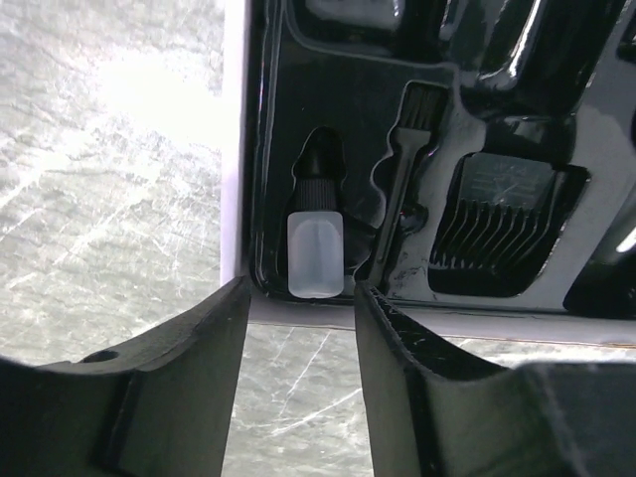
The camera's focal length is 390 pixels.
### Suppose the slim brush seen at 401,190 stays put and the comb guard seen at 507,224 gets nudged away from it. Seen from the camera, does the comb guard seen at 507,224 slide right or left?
right

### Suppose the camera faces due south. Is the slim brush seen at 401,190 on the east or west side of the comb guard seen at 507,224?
east

